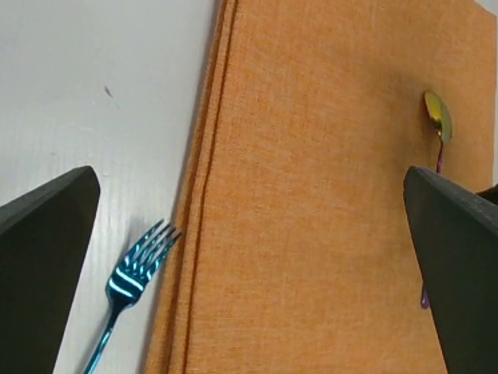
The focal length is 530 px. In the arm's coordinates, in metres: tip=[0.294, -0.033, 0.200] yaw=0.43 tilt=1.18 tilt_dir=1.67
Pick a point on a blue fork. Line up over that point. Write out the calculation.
Blue fork: pixel (139, 263)
Going straight down, the gripper lands at: (45, 192)
Offset right in the image ≈ 0.058 m
Offset up in the image ≈ -0.041 m
Image right, in the arm's axes = (cos(yaw), sin(yaw)) = (cos(0.43), sin(0.43)) = (0.909, 0.417)
Image up, in the arm's axes = (-sin(yaw), cos(yaw)) = (-0.417, 0.909)
Move = offset right * image right + offset up * image up = 0.058 * (0.909, 0.417) + (-0.041) * (-0.417, 0.909) = (0.070, -0.013) m
Target = tip + move = (0.294, -0.033) + (0.070, -0.013) = (0.364, -0.046) m
Length of the move = sqrt(0.070^2 + (-0.013)^2) = 0.071 m
Already lined up (within 0.02 m)? 0.071 >= 0.02, so no
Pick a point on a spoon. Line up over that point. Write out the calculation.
Spoon: pixel (435, 108)
Going straight down, the gripper lands at: (45, 192)
Offset right in the image ≈ 0.362 m
Offset up in the image ≈ 0.089 m
Image right, in the arm's axes = (cos(yaw), sin(yaw)) = (cos(0.43), sin(0.43)) = (0.909, 0.417)
Image up, in the arm's axes = (-sin(yaw), cos(yaw)) = (-0.417, 0.909)
Move = offset right * image right + offset up * image up = 0.362 * (0.909, 0.417) + 0.089 * (-0.417, 0.909) = (0.292, 0.232) m
Target = tip + move = (0.294, -0.033) + (0.292, 0.232) = (0.586, 0.199) m
Length of the move = sqrt(0.292^2 + 0.232^2) = 0.373 m
Already lined up (within 0.02 m)? 0.373 >= 0.02, so no
